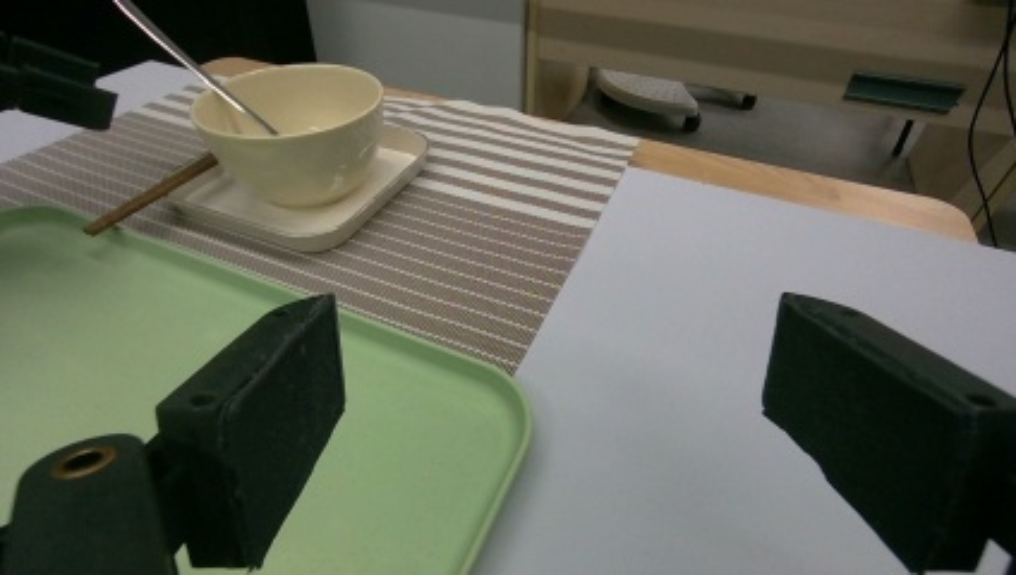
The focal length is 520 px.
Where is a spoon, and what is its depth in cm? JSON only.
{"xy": [149, 29], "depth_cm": 33.9}
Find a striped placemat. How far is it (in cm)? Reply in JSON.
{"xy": [454, 267], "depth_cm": 31.6}
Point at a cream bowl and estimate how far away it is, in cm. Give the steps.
Location: (300, 168)
Edges: (200, 136), (377, 136)
Span in the image = 377 - 200 = 177 px
Actual span ≈ 10.2 cm
Depth = focal length · actual span / span in the image = 520 · 10.2 / 177 = 30.0 cm
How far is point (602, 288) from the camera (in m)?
0.30
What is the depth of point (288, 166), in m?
0.31
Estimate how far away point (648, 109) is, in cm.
178.6
